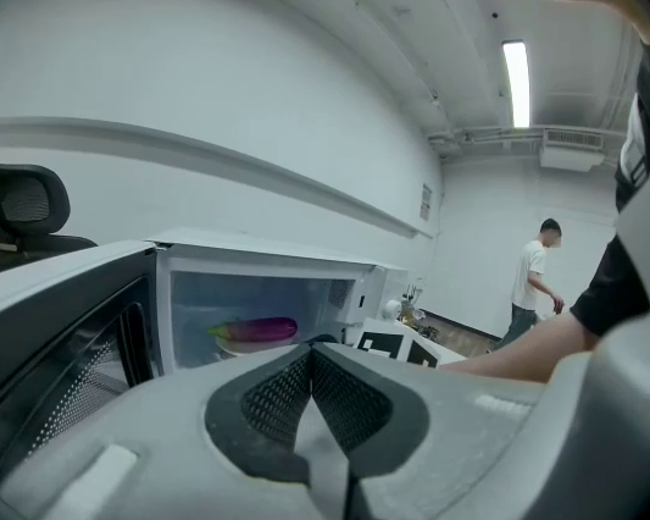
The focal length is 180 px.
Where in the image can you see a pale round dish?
(225, 342)

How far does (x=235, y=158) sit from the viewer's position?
1.057 m

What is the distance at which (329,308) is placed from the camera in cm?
38.1

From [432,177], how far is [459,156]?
0.866 metres

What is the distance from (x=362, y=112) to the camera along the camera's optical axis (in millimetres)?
1537

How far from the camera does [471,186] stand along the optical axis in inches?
106.14

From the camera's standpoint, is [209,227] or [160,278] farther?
[209,227]

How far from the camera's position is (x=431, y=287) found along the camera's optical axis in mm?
3250

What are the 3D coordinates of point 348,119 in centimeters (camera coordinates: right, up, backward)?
(23.0, 129.3, -144.0)

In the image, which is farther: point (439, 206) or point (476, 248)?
point (439, 206)

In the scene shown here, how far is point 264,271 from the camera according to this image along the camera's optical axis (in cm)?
22.9

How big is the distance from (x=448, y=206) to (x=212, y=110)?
371.4 cm

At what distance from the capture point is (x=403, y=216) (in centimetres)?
232.5

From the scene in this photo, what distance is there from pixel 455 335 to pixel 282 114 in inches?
137.08

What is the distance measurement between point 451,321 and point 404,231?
6.239ft

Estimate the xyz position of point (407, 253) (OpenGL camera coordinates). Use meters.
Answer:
(1.368, 0.105, -2.920)

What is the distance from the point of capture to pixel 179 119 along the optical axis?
70.1 centimetres

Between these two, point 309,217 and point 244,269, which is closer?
point 244,269
